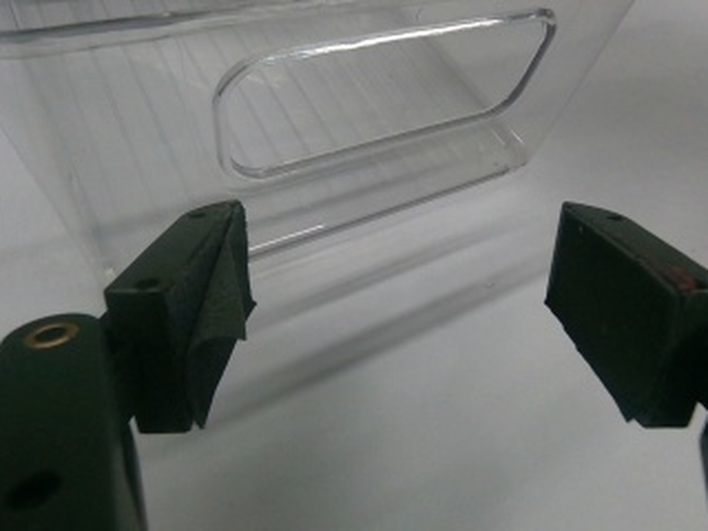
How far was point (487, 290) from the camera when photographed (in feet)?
0.506

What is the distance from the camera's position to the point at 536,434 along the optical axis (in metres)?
0.133

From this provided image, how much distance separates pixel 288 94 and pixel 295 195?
1.88 inches

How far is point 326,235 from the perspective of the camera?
155 mm

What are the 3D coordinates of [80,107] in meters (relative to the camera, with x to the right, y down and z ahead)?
(-0.091, -0.053, 0.164)

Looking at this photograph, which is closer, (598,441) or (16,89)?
(16,89)

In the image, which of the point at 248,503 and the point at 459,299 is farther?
the point at 459,299

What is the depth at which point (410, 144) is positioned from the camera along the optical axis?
0.180 m

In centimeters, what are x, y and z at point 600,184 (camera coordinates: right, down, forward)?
(9.9, -3.2, 18.7)

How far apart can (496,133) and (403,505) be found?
0.142m

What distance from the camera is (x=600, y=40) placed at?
0.241 m

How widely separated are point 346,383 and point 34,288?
8.7 centimetres

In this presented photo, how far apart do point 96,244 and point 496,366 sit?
0.122 metres

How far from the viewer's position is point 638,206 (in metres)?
0.184

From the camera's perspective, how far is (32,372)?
65 mm

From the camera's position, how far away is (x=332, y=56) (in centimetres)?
19.8

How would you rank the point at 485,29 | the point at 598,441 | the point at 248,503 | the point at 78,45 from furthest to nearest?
the point at 485,29, the point at 598,441, the point at 248,503, the point at 78,45

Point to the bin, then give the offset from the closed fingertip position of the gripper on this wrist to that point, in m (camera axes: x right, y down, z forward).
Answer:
[129,133], offset (-0.084, -0.039, 0.055)
